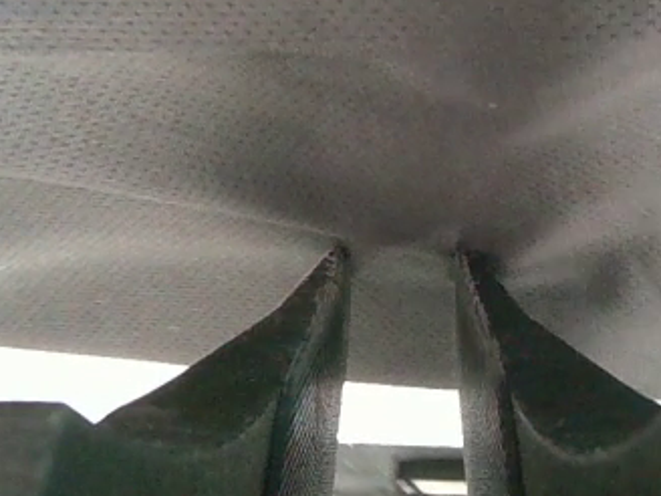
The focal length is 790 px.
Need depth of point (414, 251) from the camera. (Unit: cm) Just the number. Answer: 14
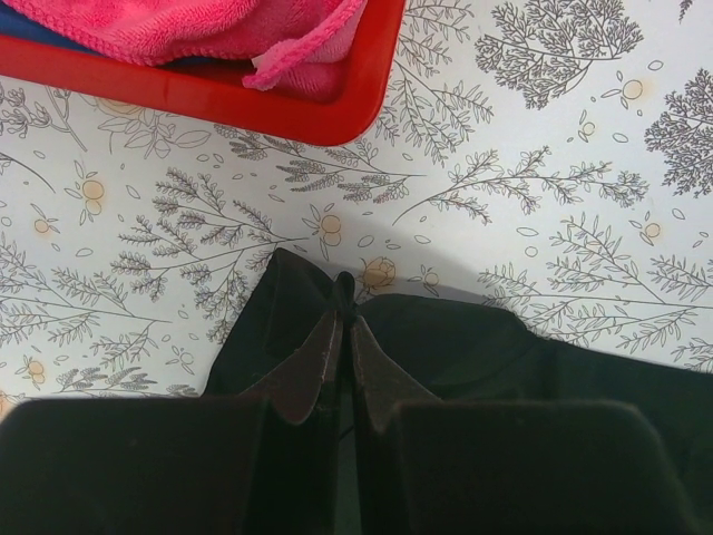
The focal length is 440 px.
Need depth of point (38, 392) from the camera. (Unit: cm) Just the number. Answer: 29
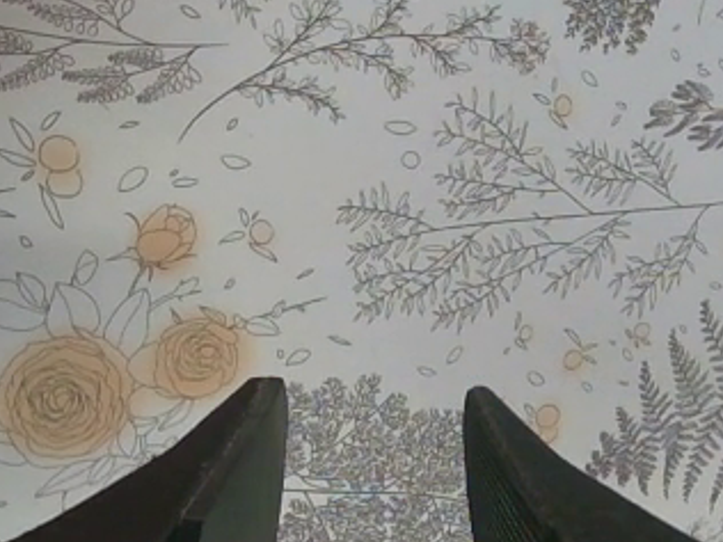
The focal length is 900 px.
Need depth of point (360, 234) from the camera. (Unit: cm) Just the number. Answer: 29
